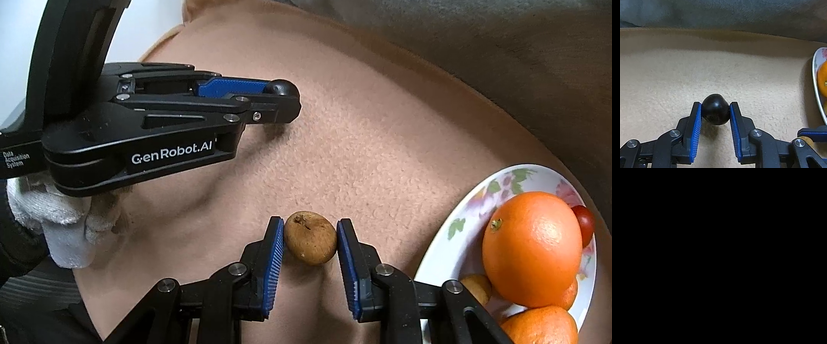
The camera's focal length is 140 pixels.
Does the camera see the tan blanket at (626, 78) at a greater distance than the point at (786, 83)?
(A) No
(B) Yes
A
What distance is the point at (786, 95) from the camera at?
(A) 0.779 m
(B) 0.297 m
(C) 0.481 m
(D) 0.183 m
D
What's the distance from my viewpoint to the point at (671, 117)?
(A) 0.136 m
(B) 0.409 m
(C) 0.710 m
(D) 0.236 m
A
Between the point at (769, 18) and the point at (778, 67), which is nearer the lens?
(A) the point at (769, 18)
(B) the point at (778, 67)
A
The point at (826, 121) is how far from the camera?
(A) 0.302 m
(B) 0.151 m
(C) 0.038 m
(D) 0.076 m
B
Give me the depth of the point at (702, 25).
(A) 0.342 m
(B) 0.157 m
B
